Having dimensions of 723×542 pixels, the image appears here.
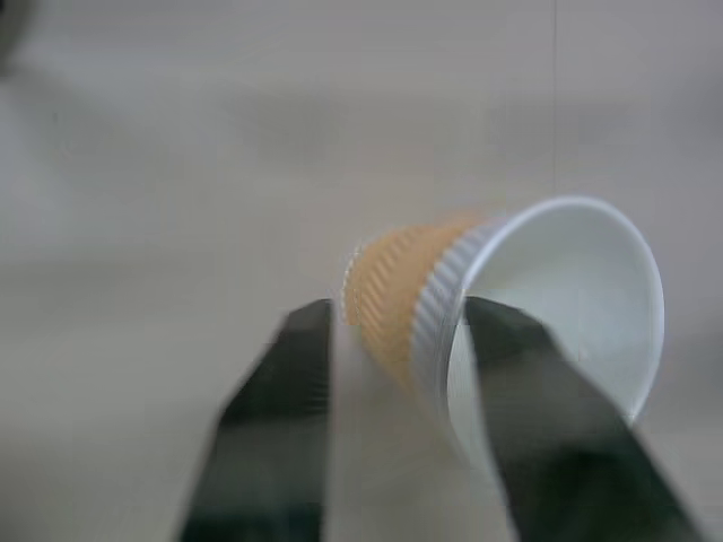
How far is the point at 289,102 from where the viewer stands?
16.8 cm

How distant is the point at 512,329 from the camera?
0.081 meters

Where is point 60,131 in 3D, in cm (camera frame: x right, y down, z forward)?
(-9.4, -4.4, 14.0)

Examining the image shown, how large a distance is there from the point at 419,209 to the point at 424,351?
10.2 cm

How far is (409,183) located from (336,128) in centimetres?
4.0

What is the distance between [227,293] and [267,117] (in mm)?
67

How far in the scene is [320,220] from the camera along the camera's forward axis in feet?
0.587

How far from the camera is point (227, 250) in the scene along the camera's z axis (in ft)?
0.543

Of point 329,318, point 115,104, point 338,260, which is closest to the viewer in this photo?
point 329,318

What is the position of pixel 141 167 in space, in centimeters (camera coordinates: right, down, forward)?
(-7.3, -3.5, 15.1)

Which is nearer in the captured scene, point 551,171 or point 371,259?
point 371,259

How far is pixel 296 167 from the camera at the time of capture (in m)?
0.172

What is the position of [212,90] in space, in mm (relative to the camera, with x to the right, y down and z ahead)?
(-51, -64, 156)

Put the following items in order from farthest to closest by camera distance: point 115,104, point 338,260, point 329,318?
1. point 338,260
2. point 115,104
3. point 329,318

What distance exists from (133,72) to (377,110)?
0.091 m

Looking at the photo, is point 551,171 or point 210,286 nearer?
point 210,286

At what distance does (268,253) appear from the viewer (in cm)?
17.2

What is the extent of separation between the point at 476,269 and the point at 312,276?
0.306 feet

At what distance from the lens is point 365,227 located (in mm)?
187

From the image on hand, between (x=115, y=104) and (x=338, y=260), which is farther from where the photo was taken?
(x=338, y=260)

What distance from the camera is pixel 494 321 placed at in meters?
0.085

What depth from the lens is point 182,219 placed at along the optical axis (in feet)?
0.518

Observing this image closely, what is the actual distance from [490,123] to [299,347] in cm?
16.9
